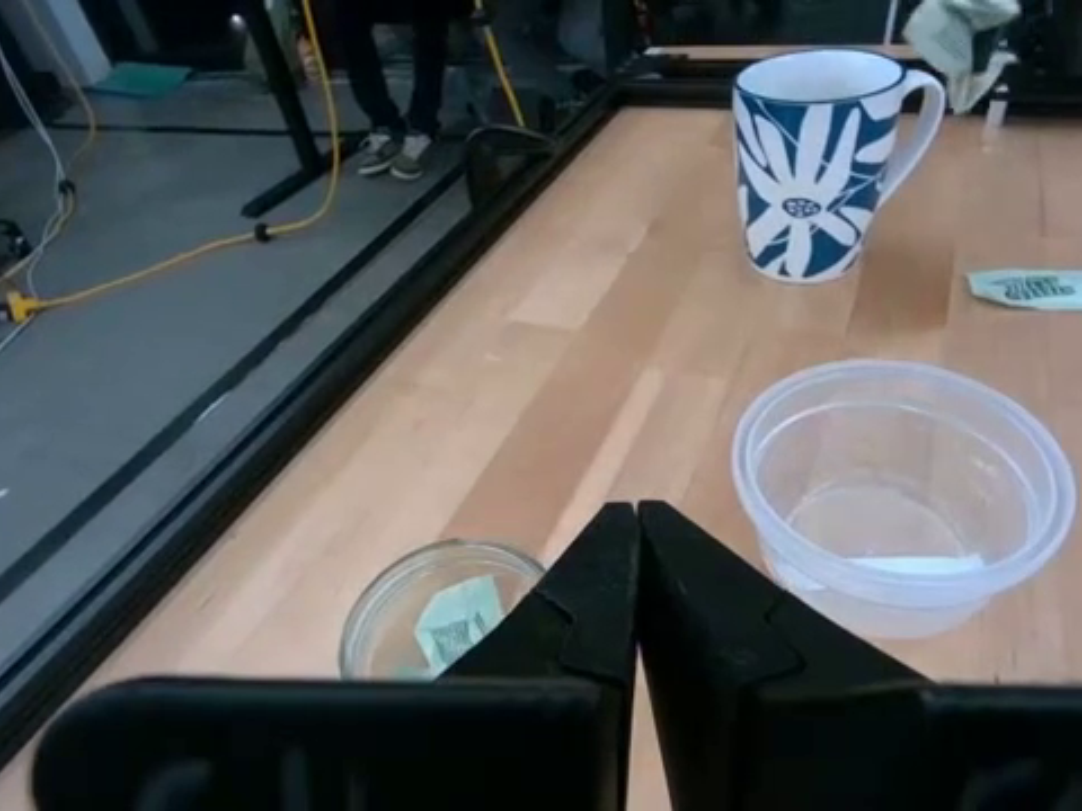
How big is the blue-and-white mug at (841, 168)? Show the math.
True size ≈ 11.4 cm
Endpoints: (835, 48), (847, 266)
Apparent size = √((847 - 835)² + (266 - 48)²) = 218 px
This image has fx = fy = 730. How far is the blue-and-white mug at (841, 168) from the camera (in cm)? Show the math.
Depth = focal length · true size / apparent size = 730 · 11.4 / 218 = 38.2 cm
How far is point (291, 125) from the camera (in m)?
3.04
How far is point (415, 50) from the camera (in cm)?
264.4
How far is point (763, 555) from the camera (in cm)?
27.3
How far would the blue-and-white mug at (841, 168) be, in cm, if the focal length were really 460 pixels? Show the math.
Depth = focal length · true size / apparent size = 460 · 11.4 / 218 = 24.1 cm
